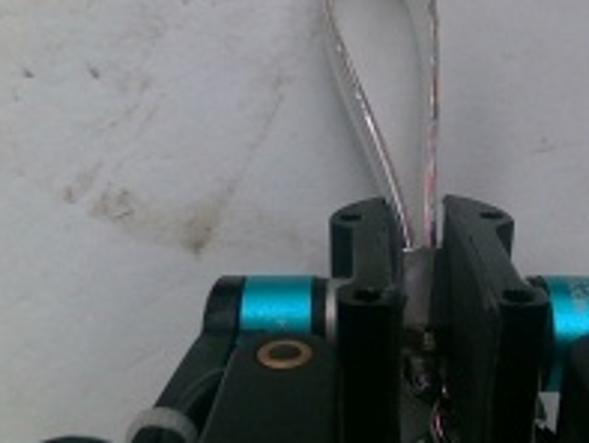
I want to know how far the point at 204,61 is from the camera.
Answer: About 13.8 centimeters from the camera.
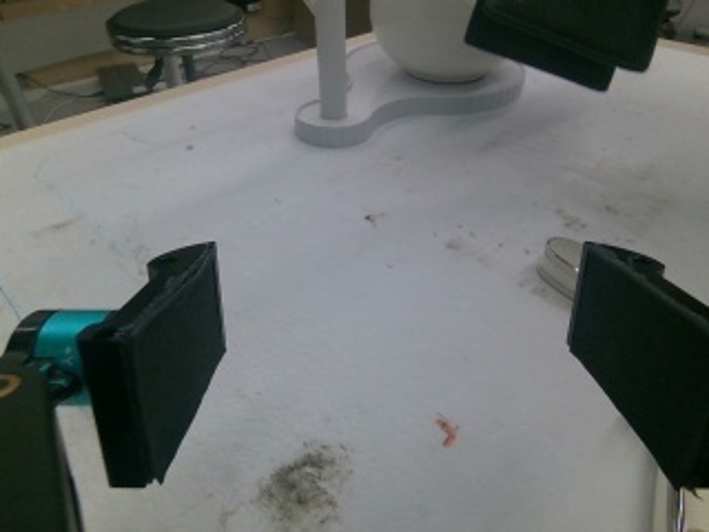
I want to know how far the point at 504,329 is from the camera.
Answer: About 21.4 centimeters from the camera.
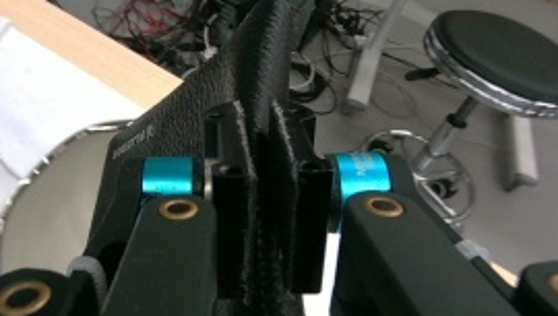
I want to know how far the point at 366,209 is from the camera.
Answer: About 7.7 centimeters from the camera.
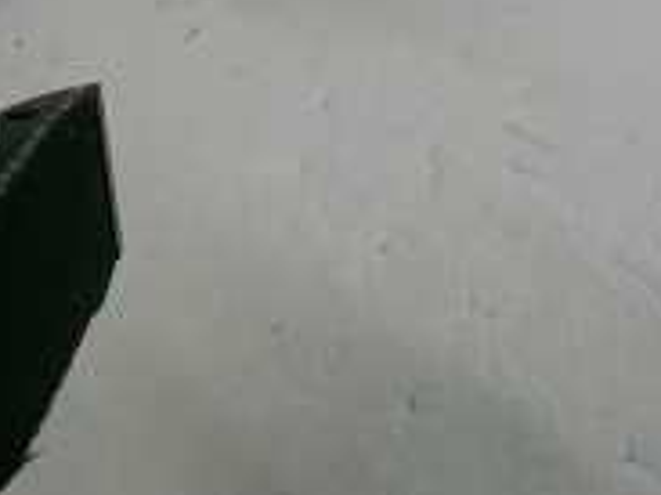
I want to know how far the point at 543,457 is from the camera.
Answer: About 13.7 centimeters from the camera.
